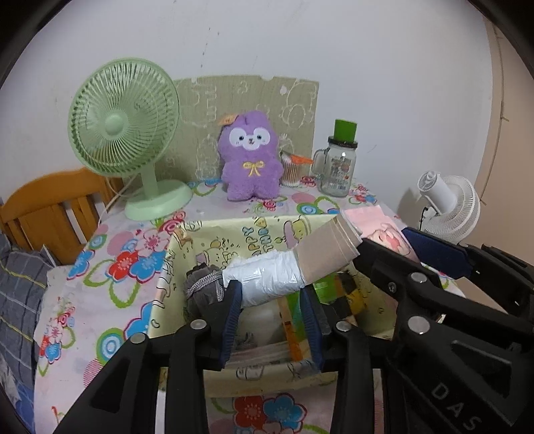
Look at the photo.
Viewed from the camera, which direction does the purple plush toy at (253,169) move if it trades places with the green table fan at (125,112): left or right?
Left

If the arm must stay on the far side of the purple plush toy at (253,169) from the green table fan at (125,112), which side of the purple plush toy at (253,169) should it be on, right or left?
Right

